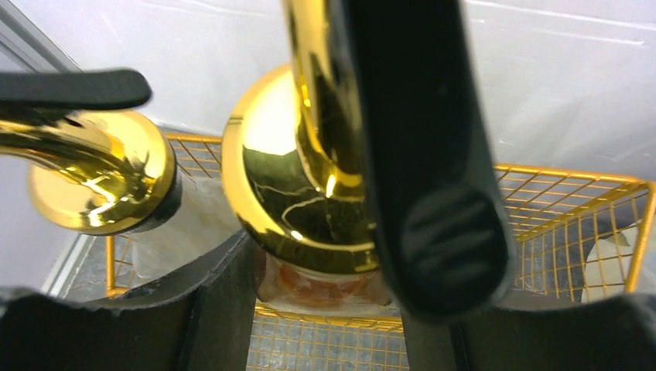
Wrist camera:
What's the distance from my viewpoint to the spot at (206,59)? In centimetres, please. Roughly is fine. 31 centimetres
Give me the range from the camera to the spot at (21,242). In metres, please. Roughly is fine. 0.38 metres
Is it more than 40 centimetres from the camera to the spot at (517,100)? No
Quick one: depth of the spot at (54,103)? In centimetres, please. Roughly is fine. 7 centimetres
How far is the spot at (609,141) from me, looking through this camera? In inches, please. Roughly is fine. 11 inches
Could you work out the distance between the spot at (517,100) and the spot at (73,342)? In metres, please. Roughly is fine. 0.29 metres
